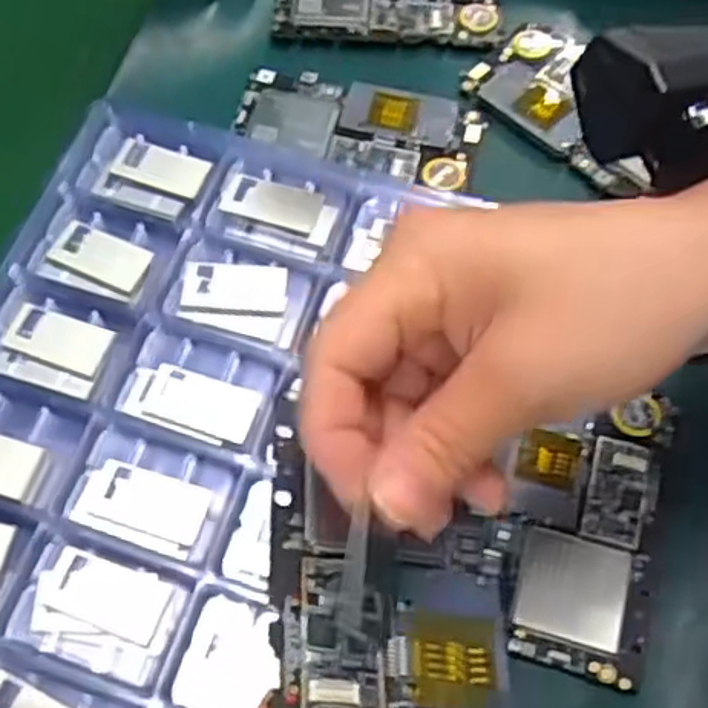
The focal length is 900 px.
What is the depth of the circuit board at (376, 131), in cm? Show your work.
Endpoints: (243, 94), (474, 151)
Actual size ~ 12.3 cm
Apparent size = sqrt((474 - 243)**2 + (151 - 94)**2) = 238 px
Distance from the camera = focal length * actual size / apparent size = 900 * 12.3 / 238 = 46.5 cm
